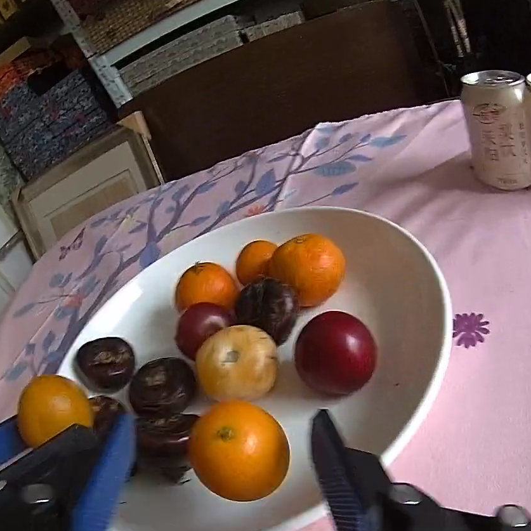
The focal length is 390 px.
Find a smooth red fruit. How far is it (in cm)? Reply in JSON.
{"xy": [335, 346], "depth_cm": 17.2}
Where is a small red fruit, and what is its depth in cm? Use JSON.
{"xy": [201, 320], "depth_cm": 22.9}
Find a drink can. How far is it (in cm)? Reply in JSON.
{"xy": [497, 103], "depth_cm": 19.9}
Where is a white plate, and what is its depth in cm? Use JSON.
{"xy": [395, 286], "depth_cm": 21.3}
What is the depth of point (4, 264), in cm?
136.4
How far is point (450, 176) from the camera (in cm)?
28.8
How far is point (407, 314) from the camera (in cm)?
19.4
